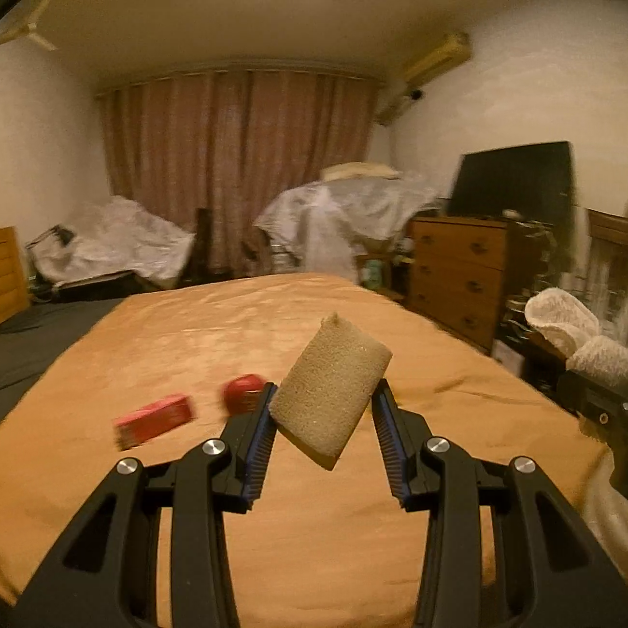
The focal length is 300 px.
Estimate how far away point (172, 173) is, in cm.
216.1
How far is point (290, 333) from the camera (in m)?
0.77
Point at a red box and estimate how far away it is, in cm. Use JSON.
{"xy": [167, 413], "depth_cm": 39.0}
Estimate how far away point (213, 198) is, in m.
2.30
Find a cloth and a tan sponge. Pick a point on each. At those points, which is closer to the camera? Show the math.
Cloth: at (325, 550), depth ≈ 22.6 cm
Tan sponge: at (318, 406), depth ≈ 10.5 cm
Depths: 10.5 < 22.6
Closer: tan sponge
